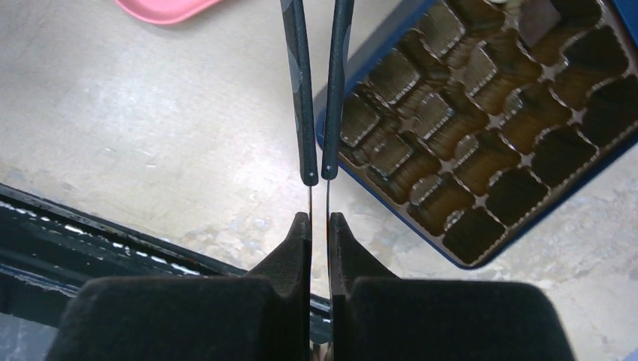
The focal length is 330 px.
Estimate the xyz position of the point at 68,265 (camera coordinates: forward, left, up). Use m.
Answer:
(0.283, 0.226, -0.070)

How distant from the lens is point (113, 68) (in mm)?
228

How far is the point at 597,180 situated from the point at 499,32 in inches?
8.33

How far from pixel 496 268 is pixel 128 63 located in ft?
1.25

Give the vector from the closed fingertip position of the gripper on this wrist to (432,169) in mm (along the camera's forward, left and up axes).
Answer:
(84, -79, 27)

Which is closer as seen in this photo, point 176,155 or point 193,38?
point 193,38

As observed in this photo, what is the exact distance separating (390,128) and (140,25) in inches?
7.51

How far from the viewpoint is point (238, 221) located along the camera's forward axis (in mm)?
289

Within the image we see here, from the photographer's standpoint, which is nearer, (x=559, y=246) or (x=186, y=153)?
(x=186, y=153)

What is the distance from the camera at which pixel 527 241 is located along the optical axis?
1.092 ft

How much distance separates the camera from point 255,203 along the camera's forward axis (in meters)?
0.28

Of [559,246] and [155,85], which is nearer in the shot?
[155,85]

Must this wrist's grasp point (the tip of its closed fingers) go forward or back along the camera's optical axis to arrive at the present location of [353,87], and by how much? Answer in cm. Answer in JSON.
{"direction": "forward", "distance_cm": 4.5}

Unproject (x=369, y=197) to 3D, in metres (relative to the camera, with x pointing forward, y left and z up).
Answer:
(0.292, -0.040, -0.010)

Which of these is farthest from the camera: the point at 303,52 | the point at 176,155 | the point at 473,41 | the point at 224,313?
the point at 176,155

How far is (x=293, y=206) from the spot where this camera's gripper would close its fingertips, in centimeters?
14.1

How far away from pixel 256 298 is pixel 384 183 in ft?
0.75

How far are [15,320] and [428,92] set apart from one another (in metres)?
0.41

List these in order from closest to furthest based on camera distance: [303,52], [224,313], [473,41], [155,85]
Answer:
[224,313] < [303,52] < [473,41] < [155,85]

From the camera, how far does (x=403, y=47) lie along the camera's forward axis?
0.23 metres

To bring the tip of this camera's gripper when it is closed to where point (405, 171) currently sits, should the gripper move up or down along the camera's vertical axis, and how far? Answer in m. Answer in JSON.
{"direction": "up", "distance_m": 0.026}

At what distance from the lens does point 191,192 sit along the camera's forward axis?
0.27 metres

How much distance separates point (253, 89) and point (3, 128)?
0.18m

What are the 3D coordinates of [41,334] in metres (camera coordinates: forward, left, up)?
(0.307, 0.270, -0.141)

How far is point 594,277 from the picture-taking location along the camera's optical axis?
0.36 meters

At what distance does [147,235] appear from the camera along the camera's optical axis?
28.4 cm

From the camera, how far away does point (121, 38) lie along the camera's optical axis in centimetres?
22.1
